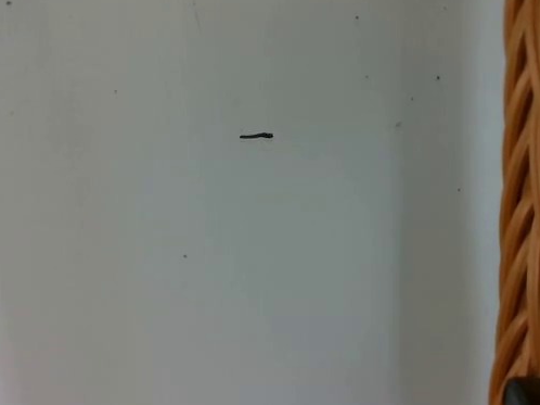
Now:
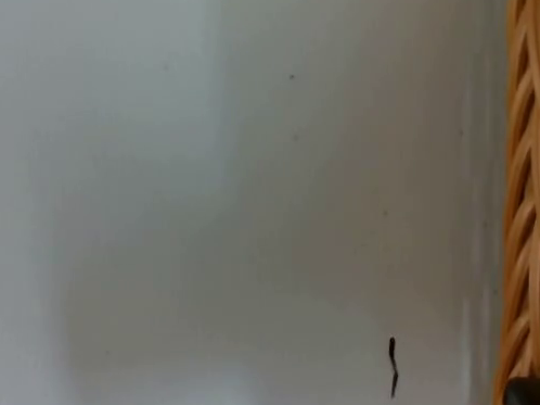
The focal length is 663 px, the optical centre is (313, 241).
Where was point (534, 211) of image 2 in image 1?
moved
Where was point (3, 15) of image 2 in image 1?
out of view
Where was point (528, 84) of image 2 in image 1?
moved
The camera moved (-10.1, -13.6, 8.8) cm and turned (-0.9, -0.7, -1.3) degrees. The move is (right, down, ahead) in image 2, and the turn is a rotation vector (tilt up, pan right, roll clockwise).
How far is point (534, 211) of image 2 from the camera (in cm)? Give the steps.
Match in image 1: it moved, so can't triangulate
Depth ≈ 11.4 cm
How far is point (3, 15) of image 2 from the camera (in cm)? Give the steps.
Match in image 1: out of view, so can't triangulate
Depth ≈ 10.1 cm
